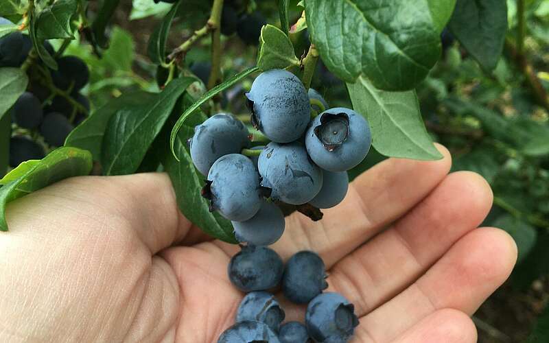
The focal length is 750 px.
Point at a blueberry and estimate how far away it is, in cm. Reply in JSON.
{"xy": [279, 105], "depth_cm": 16.6}
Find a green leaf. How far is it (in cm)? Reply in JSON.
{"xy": [193, 190], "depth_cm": 21.5}
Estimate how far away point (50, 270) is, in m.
0.197
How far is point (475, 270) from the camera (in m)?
0.248
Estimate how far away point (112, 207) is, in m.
0.217
